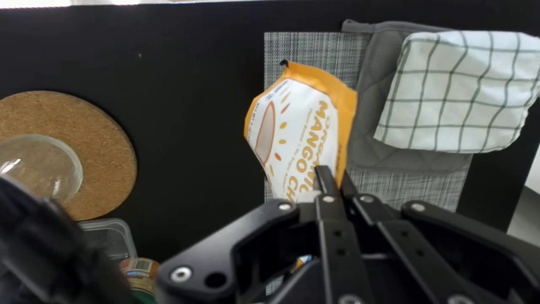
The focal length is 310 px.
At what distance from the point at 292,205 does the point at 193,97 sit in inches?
11.90

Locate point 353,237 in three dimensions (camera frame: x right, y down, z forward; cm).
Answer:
(2.5, 2.6, 9.6)

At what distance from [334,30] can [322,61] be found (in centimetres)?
3.8

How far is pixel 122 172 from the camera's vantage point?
1.379 ft

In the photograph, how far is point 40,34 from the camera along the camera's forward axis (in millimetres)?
340

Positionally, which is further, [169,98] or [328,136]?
[169,98]

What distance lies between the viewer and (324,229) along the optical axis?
3.91 inches

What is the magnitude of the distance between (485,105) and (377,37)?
0.579 ft

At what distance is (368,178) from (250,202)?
184 mm

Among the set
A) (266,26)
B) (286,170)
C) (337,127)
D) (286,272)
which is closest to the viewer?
(286,272)

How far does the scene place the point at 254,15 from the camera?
0.359 metres

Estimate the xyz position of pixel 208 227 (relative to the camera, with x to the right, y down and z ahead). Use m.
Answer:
(-0.099, 0.115, 0.480)

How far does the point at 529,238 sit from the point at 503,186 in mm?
273

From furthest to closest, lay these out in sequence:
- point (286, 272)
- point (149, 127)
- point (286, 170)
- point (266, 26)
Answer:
point (149, 127)
point (266, 26)
point (286, 170)
point (286, 272)

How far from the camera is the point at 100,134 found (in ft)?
1.293

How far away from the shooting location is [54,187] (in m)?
0.380

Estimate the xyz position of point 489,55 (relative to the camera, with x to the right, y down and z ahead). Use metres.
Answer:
(0.266, -0.121, 0.380)

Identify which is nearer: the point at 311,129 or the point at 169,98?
the point at 311,129

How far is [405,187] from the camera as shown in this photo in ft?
1.626

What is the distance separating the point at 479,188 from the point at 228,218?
16.53 inches

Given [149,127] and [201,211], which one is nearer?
[149,127]

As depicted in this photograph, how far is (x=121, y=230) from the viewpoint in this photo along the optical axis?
0.455 m

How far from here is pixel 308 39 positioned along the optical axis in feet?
1.239
